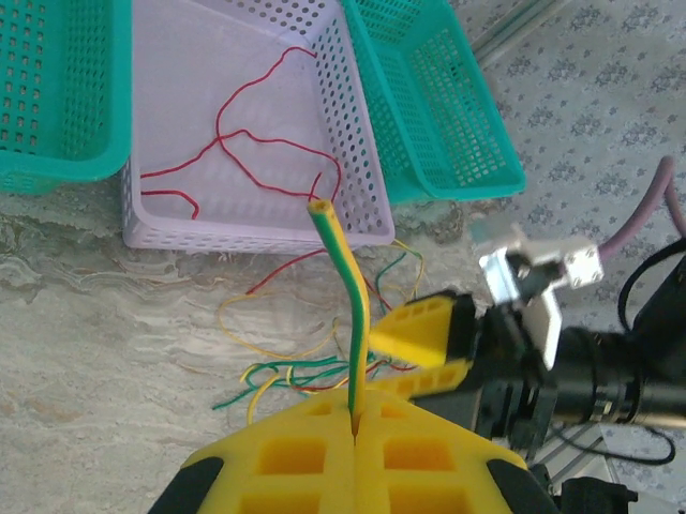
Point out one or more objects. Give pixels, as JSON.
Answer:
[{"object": "yellow-green cable", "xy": [354, 305]}]

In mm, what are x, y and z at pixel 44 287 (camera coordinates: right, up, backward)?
(-226, -22, -309)

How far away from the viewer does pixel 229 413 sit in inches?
14.24

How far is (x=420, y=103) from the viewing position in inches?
28.17

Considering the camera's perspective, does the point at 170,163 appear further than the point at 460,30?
No

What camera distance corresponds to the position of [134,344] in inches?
13.14

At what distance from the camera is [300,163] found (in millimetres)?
505

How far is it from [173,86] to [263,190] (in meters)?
0.138

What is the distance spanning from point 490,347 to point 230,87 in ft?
1.311

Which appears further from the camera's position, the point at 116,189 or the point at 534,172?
the point at 534,172

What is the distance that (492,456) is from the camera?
6.4 cm

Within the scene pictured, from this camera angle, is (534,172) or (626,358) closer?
(626,358)

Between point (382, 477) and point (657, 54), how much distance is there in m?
0.840

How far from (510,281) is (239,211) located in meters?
0.297

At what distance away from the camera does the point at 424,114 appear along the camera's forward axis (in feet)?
2.338

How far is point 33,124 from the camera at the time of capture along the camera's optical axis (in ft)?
1.119

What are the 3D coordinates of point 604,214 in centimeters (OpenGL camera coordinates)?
(44.1, 7.4, -71.9)

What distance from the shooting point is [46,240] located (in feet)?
1.050
